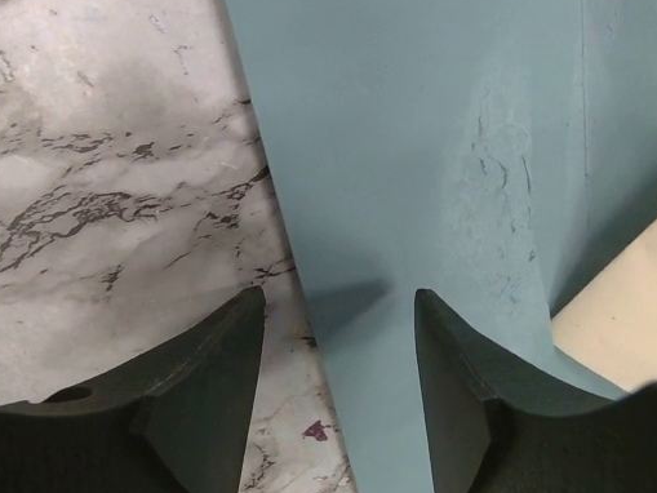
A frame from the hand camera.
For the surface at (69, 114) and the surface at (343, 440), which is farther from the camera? surface at (343, 440)
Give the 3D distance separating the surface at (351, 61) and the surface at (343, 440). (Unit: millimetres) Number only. 128
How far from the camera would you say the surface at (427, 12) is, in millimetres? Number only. 143
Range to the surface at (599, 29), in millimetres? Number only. 161
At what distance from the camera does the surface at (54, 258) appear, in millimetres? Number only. 136
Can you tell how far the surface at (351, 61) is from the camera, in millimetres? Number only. 141
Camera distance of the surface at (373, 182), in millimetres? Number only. 154
